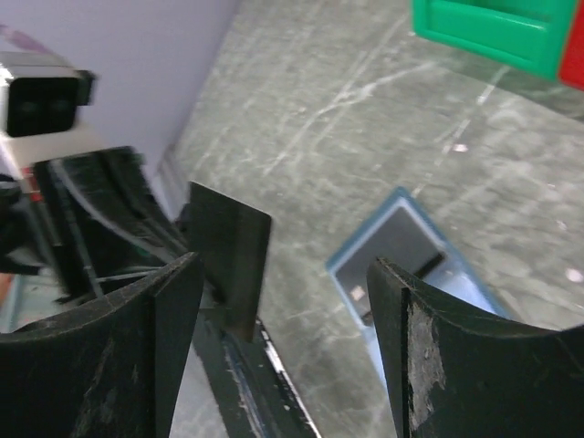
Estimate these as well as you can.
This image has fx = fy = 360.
### Need the farther of the surface at (108, 367) and the surface at (24, 265) from the camera. Reply in plain English.
That's the surface at (24, 265).

### So which is further, the surface at (13, 307) or the surface at (285, 209)? Reply in plain English.
I'd go with the surface at (13, 307).

### Estimate depth: the surface at (203, 85). Reply in plain English.
Roughly 657 mm.

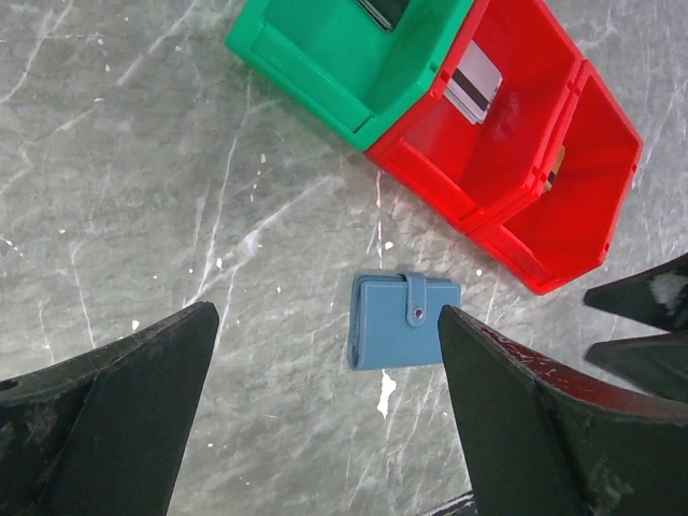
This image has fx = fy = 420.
### Need the farther of the surface at (46, 147) and the surface at (444, 167) from the camera. Reply in plain English.
That's the surface at (444, 167).

### So which is further, the surface at (170, 447) or the surface at (511, 43)? Reply in plain English.
I'd go with the surface at (511, 43).

### Estimate depth: the surface at (658, 237). Reply in plain English.
Roughly 585 mm.

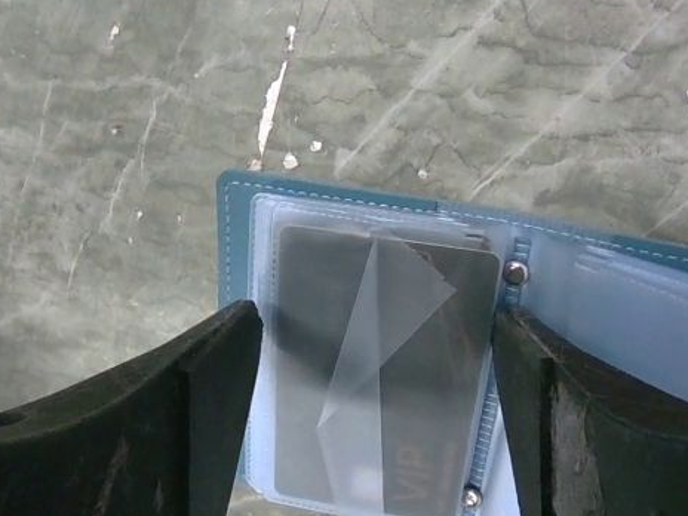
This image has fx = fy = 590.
### Need the farther of the surface at (156, 31) and the surface at (202, 467) from the camera. Reply in plain English.
That's the surface at (156, 31).

### So which is further, the surface at (525, 246) or the surface at (226, 205)? Reply in plain English.
I'd go with the surface at (226, 205).

### Estimate depth: the surface at (150, 255). Reply in plain English.
Roughly 182 mm.

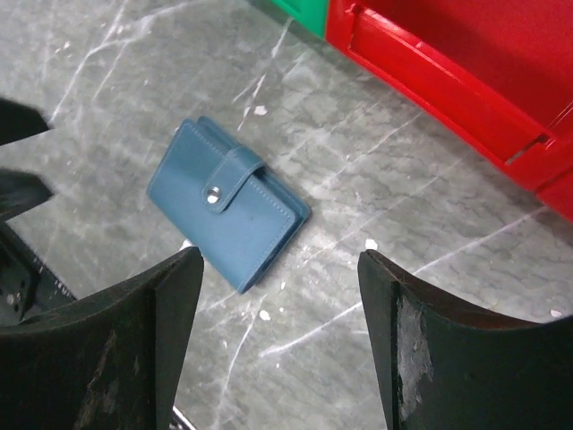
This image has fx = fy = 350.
### Need the farther of the surface at (208, 319) and the surface at (551, 139) from the camera. Reply in plain English.
That's the surface at (208, 319).

### So which is further, the surface at (96, 90) or the surface at (406, 405)? Reply in plain English.
I'd go with the surface at (96, 90).

### Estimate depth: the surface at (14, 240). Reply in plain English.
Roughly 379 mm.

